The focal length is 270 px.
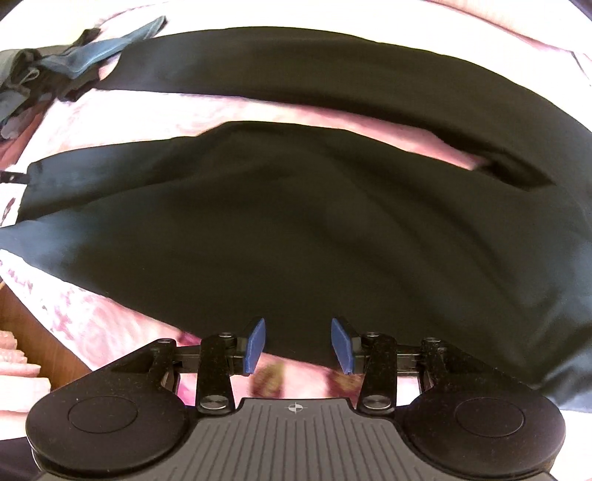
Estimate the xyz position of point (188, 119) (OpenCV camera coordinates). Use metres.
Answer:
(-0.118, -0.157, 0.275)

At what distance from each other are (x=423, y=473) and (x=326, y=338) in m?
0.17

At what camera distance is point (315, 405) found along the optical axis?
5.6 cm

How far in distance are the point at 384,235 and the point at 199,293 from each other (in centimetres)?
15.5

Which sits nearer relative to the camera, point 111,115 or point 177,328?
point 177,328

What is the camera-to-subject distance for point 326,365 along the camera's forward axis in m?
0.19

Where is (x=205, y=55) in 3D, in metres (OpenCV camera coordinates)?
(-0.122, -0.286, 0.303)

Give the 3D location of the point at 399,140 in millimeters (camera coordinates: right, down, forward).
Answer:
(107, -113, 239)

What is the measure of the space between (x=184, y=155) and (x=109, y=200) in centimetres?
9.8

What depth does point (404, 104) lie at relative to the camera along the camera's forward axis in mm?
235

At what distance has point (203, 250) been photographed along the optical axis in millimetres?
222

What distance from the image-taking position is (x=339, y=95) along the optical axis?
248 mm

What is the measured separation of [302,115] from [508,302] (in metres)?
0.27

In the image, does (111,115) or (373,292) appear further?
(111,115)

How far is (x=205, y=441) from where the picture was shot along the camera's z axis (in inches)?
1.68

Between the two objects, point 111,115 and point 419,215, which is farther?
point 111,115

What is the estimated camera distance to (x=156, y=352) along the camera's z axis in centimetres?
7.8

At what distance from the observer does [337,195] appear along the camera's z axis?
217mm

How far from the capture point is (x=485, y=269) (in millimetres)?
196

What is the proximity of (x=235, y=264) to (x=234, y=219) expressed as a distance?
4.0 cm

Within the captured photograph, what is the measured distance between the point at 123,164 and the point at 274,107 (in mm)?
182
